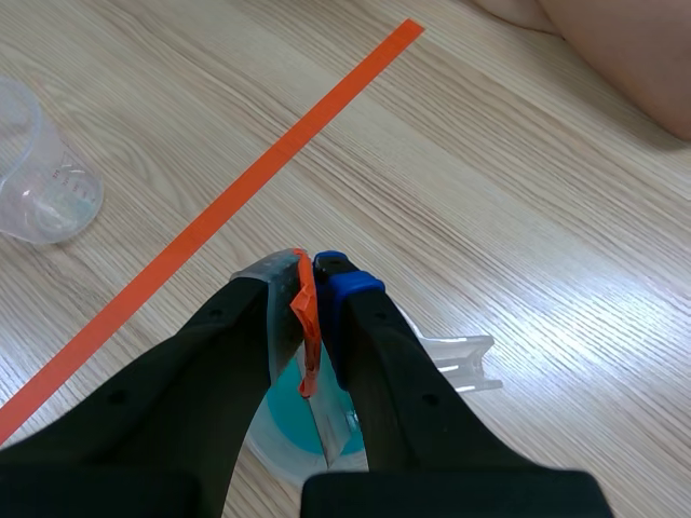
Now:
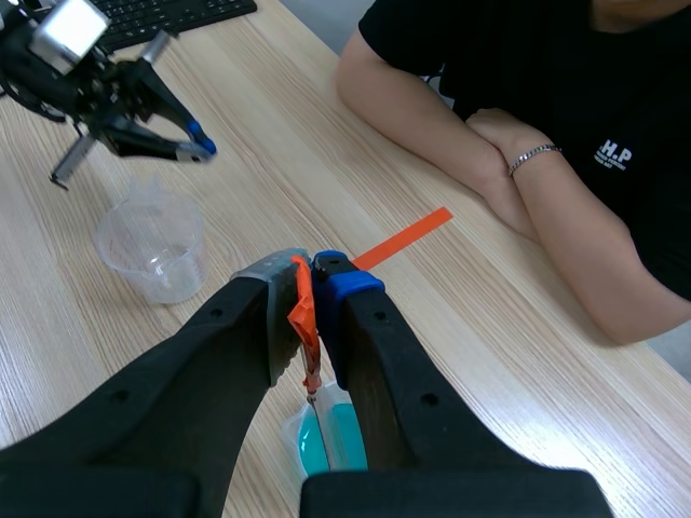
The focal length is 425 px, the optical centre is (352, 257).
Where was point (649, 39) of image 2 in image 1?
out of view
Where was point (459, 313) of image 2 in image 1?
[458, 156]
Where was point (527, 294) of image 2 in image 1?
[549, 106]
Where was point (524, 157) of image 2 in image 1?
out of view
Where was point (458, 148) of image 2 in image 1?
out of view
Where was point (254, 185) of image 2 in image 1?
[142, 58]
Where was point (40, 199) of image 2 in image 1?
out of view
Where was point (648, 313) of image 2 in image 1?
out of view
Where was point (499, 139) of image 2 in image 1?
out of view
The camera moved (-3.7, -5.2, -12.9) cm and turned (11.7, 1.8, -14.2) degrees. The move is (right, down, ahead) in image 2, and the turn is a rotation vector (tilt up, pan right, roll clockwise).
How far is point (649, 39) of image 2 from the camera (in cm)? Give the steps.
Same point in image 1: out of view, so can't triangulate
Estimated depth ~ 38.2 cm
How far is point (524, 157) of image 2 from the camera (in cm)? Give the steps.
Same point in image 1: out of view, so can't triangulate
Estimated depth ~ 49.2 cm
